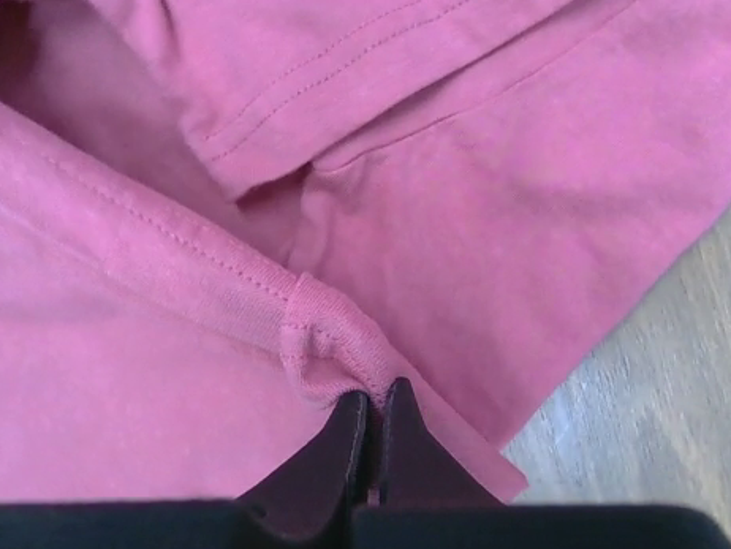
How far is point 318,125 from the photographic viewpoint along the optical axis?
16.8cm

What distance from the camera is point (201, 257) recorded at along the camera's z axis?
0.149 metres

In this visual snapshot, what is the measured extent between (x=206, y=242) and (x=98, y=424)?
0.270 ft

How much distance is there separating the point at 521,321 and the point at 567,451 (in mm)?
49

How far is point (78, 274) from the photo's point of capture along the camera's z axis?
18.0cm

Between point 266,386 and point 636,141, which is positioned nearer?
point 636,141

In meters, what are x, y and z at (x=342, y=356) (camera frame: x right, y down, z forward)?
(-0.005, 0.020, 0.149)

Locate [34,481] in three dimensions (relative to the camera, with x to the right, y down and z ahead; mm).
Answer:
(-107, 67, 202)

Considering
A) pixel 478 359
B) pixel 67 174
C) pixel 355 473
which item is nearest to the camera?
pixel 355 473

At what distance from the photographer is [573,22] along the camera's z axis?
0.522 feet

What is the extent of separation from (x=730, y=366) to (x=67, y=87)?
0.211 m

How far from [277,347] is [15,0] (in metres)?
0.124

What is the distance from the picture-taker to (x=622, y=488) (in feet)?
0.610

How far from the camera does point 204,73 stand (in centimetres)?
17.2

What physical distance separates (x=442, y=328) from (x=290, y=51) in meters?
0.084

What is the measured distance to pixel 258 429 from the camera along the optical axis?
0.603 ft

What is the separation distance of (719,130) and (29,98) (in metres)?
0.194

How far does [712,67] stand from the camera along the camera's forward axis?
0.155 metres

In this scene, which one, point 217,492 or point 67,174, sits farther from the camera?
point 217,492

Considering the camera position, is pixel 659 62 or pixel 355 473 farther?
pixel 659 62

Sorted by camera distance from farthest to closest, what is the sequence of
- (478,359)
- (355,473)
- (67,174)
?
(478,359)
(67,174)
(355,473)

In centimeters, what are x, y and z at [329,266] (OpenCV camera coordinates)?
(-1.0, -0.2, 18.0)

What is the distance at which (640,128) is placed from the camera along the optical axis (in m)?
0.159
